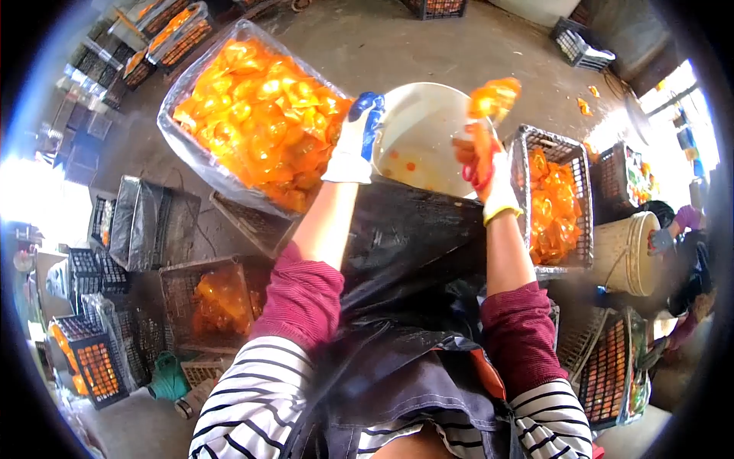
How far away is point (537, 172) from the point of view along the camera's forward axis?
0.64 metres

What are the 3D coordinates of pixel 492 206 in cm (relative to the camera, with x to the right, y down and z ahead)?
(19.1, -2.7, 32.7)

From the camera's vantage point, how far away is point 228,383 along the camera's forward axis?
0.14 meters

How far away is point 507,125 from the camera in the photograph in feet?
3.01

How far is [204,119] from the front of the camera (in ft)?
1.28

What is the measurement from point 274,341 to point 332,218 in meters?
0.18

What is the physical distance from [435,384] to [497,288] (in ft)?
0.69

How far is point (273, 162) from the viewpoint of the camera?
0.50 m

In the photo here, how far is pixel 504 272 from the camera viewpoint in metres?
0.30

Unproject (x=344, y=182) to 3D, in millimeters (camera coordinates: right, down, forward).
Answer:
(-35, -58, 336)

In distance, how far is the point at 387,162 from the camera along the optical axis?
794 millimetres

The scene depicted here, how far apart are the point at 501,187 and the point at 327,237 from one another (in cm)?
27.5

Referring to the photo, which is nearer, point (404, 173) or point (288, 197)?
point (288, 197)

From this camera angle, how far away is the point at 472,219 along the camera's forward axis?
367 millimetres

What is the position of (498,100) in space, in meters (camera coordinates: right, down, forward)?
(0.228, -0.215, 0.326)

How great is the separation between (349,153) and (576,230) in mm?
780

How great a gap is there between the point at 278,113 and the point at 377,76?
25.91 inches

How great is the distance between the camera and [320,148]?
513 mm

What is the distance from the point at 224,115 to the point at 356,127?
0.32 m
